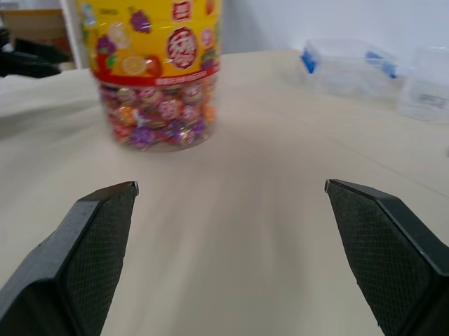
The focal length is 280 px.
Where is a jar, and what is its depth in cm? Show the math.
Location: (156, 77)
Endpoints: (93, 75), (216, 75)
Size in the image = 216 - 93 = 123 px
Real size: about 12.4 cm
Depth = focal length * real size / size in the image = 280 * 12.4 / 123 = 28.2 cm
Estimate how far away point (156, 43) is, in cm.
24.4
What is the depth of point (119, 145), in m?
0.313
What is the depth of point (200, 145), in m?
0.324
